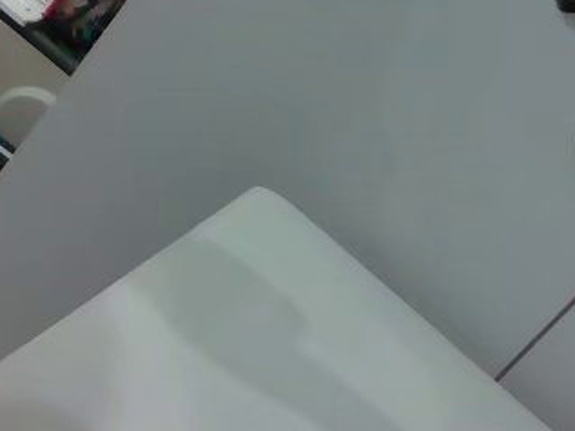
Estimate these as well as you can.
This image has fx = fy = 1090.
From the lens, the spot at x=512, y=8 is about 64.8 cm away.
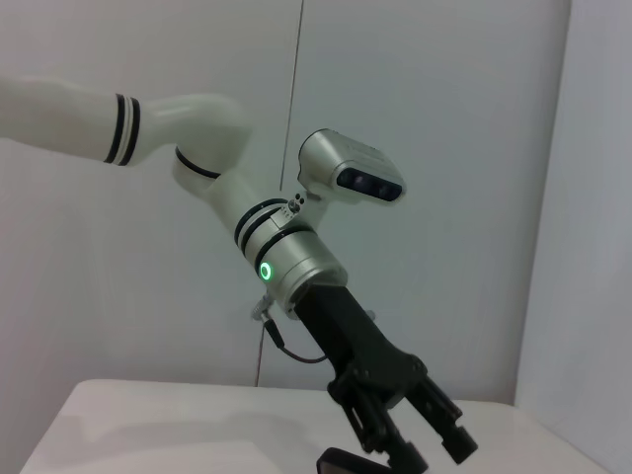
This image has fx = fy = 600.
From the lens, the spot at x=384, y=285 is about 75.5 cm away.
